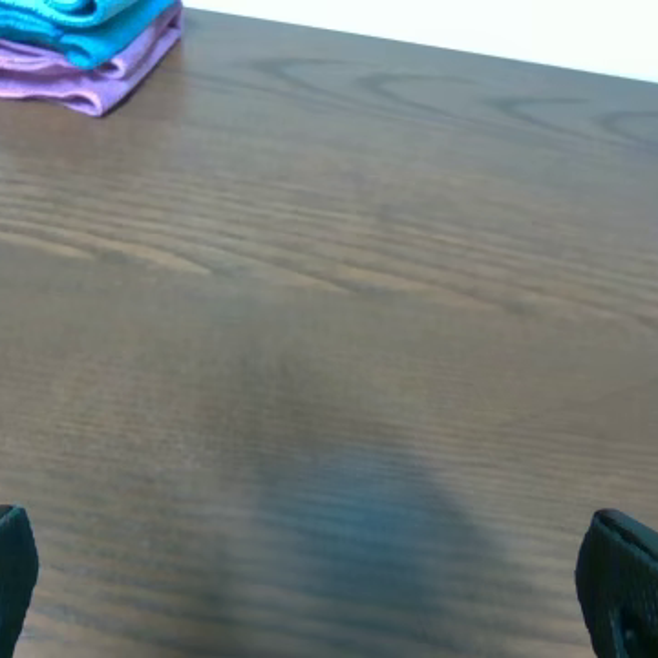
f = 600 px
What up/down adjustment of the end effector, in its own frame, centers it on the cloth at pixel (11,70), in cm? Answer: 5.6 cm up
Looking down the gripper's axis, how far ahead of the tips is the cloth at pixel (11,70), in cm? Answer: 35.0 cm
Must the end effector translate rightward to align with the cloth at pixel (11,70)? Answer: No
